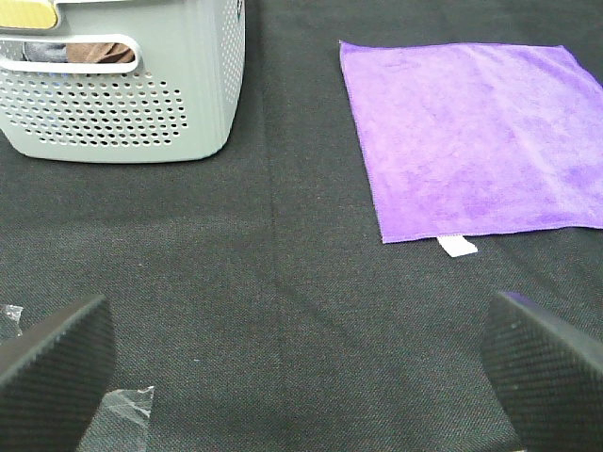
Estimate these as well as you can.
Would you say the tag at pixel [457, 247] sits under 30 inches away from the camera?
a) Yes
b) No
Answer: a
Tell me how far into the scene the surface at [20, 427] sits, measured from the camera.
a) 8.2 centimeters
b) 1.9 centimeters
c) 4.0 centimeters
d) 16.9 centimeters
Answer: a
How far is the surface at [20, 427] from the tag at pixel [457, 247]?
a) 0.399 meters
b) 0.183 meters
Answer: a
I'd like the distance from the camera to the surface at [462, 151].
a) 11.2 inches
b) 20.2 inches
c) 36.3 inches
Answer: b
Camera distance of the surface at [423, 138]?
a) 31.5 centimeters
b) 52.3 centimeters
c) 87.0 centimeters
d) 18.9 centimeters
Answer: b
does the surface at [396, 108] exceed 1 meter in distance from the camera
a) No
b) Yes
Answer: a
